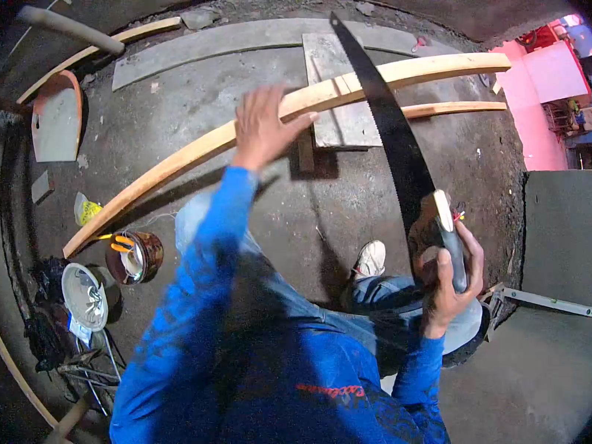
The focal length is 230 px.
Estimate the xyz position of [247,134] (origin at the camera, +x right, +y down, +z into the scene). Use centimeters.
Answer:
(-7.6, -13.8, 33.5)

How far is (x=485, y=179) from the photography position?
83.1cm

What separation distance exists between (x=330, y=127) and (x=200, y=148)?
27.6cm

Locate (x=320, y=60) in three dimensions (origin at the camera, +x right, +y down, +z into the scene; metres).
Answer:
(0.055, -0.366, 0.422)

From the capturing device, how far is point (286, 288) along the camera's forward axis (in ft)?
1.59

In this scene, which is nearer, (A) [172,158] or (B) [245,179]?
(B) [245,179]

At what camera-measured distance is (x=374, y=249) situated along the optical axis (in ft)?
2.37

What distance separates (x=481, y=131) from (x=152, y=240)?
1529 millimetres

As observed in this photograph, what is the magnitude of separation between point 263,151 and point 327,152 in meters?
0.42

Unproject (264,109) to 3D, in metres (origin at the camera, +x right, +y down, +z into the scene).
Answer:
(-0.049, -0.175, 0.324)

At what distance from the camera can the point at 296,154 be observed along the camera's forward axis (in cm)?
69.5

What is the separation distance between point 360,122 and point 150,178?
0.50 metres

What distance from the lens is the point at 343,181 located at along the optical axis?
2.450 feet

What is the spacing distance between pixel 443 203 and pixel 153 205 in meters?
0.73

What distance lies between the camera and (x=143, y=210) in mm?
611

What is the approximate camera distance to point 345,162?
0.74 m

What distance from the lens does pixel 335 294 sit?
2.501ft

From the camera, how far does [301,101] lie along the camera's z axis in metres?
0.40

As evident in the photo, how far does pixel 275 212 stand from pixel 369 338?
47.4 centimetres
